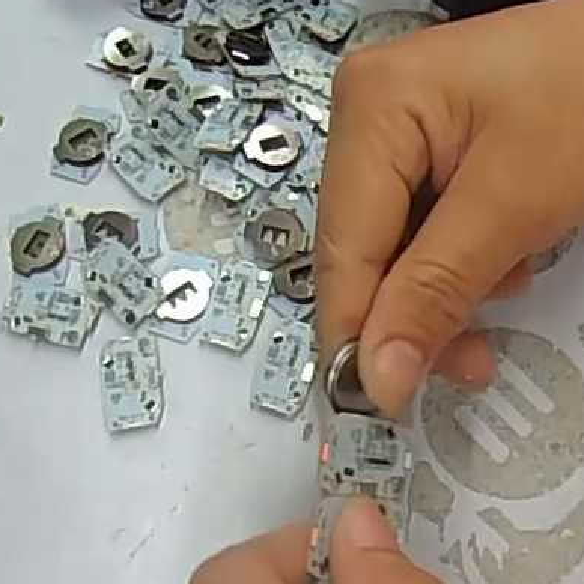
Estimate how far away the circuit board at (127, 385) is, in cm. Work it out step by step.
Edge pixels: (128, 337), (135, 432)
True span ≈ 3.1 cm
Span in the image = √((135 - 128)² + (432 - 337)²) = 95 px
Focal length ≈ 830 px
Distance from the camera = focal length × true span / span in the image = 830 × 3.1 / 95 = 27.1 cm
